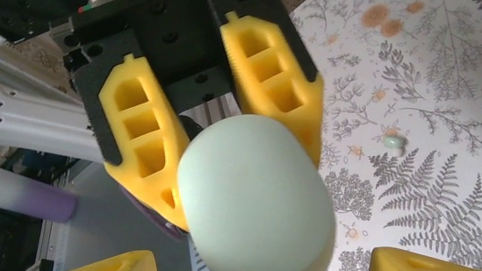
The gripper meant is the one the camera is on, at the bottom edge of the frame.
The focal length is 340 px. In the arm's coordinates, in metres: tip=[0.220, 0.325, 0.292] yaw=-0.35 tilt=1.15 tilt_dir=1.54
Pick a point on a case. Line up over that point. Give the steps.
Case: at (256, 205)
Where the gripper would land: (263, 265)
Offset right in the picture ≈ 0.005 m (measured in the arm's xy plane; from this camera angle, the point appears left of the landing spot)
Offset up in the picture ≈ 0.013 m
Picture right, in the arm's axes = (cos(yaw), sin(yaw)) = (cos(-0.35), sin(-0.35)) = (0.939, -0.343)
Picture up, in the arm's axes = (-sin(yaw), cos(yaw)) = (0.343, 0.939)
Move = offset right × picture right + offset up × picture up = 0.005 × (0.939, -0.343) + 0.013 × (0.343, 0.939) = (0.009, 0.010) m
New position = tip + move = (0.220, 0.325) + (0.009, 0.010) = (0.229, 0.335) m
Distance to move = √(0.009² + 0.010²) = 0.013 m
Already lined up (within 0.02 m)? 0.013 < 0.02, so yes
